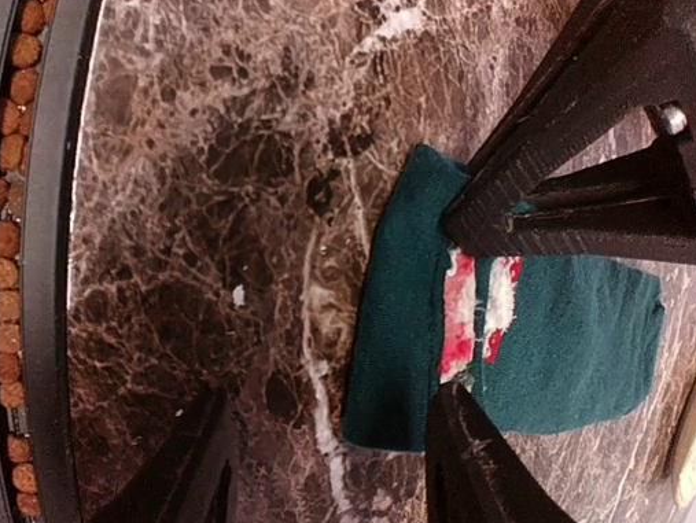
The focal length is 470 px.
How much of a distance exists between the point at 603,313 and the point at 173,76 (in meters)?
0.198

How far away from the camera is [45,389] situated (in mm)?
91

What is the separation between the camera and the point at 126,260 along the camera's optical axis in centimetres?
9.8

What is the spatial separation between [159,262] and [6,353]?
45 mm

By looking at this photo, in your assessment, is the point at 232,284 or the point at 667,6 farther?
the point at 232,284

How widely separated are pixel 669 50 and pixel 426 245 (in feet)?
0.257

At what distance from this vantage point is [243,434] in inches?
4.72

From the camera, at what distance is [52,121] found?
84 millimetres

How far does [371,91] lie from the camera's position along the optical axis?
0.124 metres

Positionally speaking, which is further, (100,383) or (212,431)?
(100,383)

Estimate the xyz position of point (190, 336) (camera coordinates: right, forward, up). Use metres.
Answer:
(-0.038, 0.109, -0.019)

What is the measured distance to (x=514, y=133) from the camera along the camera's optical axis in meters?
0.100

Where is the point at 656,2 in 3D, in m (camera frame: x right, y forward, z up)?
(0.055, 0.062, 0.045)

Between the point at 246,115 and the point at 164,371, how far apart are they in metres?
0.065

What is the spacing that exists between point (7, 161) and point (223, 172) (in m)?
0.051

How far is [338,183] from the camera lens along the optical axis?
123mm

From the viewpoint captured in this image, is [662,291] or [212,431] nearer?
[212,431]

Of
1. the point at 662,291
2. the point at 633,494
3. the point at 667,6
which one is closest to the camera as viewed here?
the point at 667,6

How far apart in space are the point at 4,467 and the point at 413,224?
12.6 centimetres

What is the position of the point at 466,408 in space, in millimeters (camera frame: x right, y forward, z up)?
(18, 67, -22)

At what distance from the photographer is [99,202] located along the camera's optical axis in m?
0.093

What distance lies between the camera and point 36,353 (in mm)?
89

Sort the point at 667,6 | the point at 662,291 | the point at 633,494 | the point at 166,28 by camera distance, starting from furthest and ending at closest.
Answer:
the point at 633,494 → the point at 662,291 → the point at 166,28 → the point at 667,6
